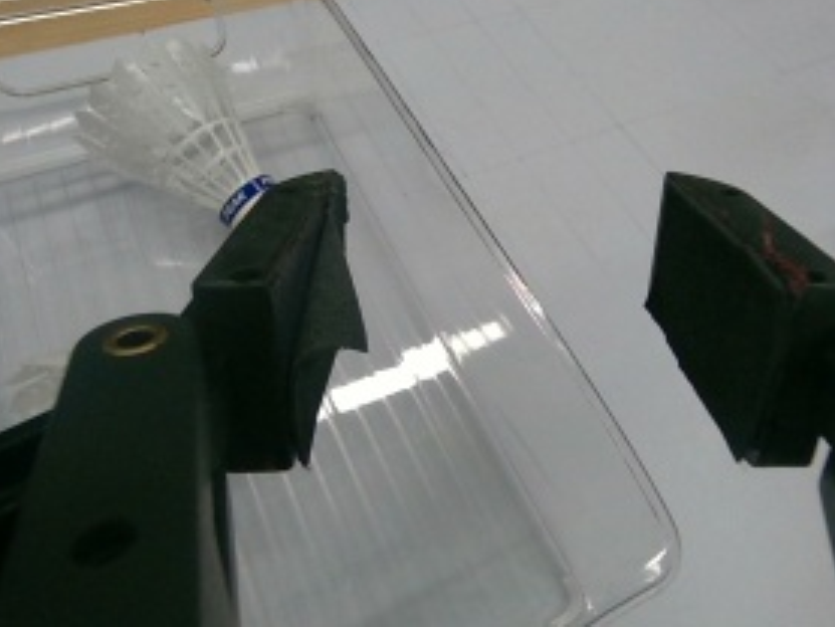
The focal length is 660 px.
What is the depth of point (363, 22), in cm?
35.6
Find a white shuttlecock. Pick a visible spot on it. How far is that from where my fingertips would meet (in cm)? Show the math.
Where the fingertips would meet: pixel (497, 237), depth ~ 10.8 cm
White shuttlecock: pixel (158, 122), depth ~ 23.2 cm
Forward = object depth - fingertip depth = 23.2 - 10.8 = 12.4 cm
Right of the fingertips ~ -11.5 cm
Down from the fingertips ~ -4.7 cm
Distance = sqrt(forward**2 + right**2 + down**2) = sqrt(12.4**2 + (-11.5)**2 + (-4.7)**2) = 17.6 cm
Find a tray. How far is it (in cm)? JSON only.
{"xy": [468, 513], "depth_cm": 21.7}
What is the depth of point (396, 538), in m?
0.210
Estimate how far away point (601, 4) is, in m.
0.394
